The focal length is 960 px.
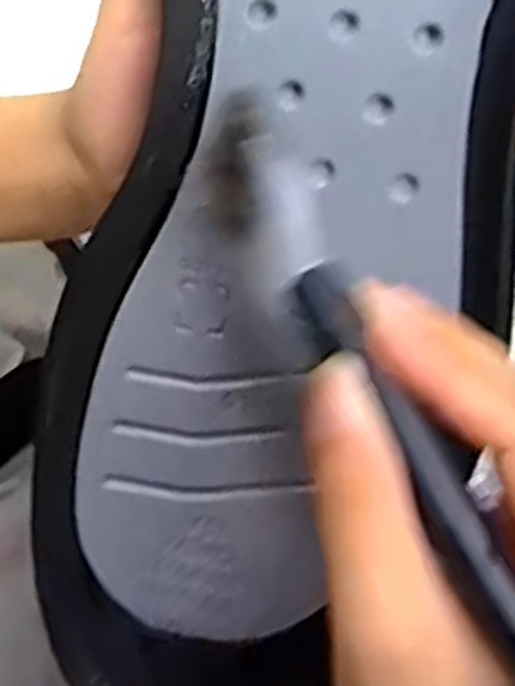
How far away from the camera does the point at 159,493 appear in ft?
1.012

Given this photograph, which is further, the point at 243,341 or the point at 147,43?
the point at 243,341

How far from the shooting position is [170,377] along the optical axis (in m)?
0.299

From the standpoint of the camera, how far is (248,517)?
308 millimetres

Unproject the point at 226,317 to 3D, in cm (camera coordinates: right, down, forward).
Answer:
(-0.9, -0.8, 29.2)

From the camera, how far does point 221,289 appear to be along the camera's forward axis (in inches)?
11.36

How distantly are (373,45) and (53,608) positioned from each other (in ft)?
0.643

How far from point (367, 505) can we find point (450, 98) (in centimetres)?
11.3

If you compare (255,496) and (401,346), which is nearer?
(401,346)

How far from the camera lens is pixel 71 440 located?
0.303m

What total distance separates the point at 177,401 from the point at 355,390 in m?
0.095

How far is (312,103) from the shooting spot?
0.262m

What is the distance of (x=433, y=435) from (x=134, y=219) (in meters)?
0.112

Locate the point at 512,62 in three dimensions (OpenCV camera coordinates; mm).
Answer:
(66, -72, 244)

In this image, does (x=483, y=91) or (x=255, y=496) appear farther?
(x=255, y=496)

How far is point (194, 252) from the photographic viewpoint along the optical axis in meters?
0.282

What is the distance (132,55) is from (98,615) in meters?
0.173

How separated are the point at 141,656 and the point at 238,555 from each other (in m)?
0.044

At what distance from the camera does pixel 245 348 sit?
0.295 metres

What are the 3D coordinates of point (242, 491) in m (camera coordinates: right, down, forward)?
(-0.005, 0.044, 0.307)

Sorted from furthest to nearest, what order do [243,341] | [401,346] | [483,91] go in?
1. [243,341]
2. [483,91]
3. [401,346]

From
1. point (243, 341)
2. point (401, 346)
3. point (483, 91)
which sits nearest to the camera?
point (401, 346)

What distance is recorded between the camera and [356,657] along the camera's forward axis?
0.210m
